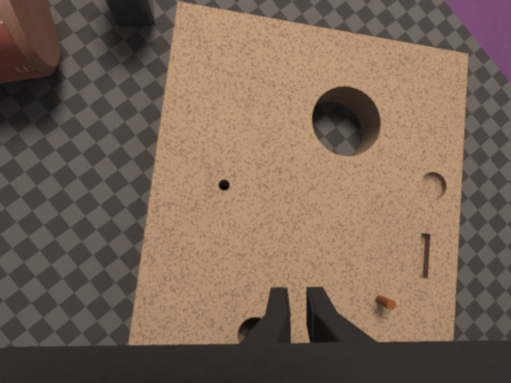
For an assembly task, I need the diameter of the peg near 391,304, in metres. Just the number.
0.005
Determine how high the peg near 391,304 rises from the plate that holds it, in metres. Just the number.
0.013
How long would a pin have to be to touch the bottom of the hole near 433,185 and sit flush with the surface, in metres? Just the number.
0.005
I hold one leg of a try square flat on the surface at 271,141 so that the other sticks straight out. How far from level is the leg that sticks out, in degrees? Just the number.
90
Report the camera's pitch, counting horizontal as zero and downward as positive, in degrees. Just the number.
81
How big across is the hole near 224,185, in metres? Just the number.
0.006
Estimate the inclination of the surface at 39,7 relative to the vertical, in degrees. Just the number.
0
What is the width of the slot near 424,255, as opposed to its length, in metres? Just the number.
0.006
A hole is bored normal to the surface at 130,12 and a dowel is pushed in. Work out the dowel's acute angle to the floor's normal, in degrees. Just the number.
90
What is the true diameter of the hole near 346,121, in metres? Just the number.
0.042
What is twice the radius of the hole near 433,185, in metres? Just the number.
0.017
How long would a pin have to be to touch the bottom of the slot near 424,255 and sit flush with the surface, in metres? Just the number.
0.005
